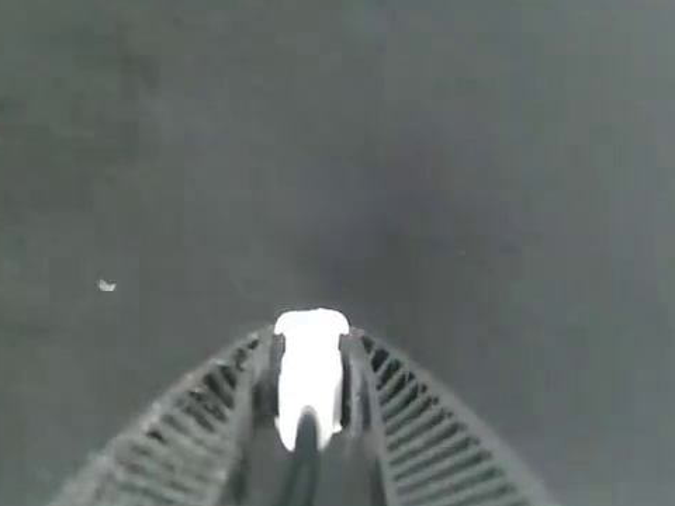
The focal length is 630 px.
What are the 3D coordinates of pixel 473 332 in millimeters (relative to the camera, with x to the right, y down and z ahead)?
(48, 28, 223)

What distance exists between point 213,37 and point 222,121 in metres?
0.031

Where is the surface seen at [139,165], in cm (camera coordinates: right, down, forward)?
(-6.1, -2.7, 20.1)

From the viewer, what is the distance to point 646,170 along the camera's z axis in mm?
272

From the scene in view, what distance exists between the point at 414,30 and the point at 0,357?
182 mm

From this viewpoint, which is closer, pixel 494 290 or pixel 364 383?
pixel 364 383

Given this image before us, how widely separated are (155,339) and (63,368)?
0.081ft

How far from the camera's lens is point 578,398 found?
230 mm

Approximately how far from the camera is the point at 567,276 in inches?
9.57

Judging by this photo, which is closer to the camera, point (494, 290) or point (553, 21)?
point (494, 290)

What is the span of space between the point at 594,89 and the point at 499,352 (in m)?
0.131

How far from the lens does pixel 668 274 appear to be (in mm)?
260

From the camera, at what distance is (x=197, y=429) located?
97mm

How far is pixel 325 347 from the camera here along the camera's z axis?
0.125m

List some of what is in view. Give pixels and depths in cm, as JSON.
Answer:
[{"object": "plug", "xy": [311, 373], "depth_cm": 12.2}]

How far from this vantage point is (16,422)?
0.566 feet

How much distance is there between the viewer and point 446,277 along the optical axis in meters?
0.225

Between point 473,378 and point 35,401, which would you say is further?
point 473,378
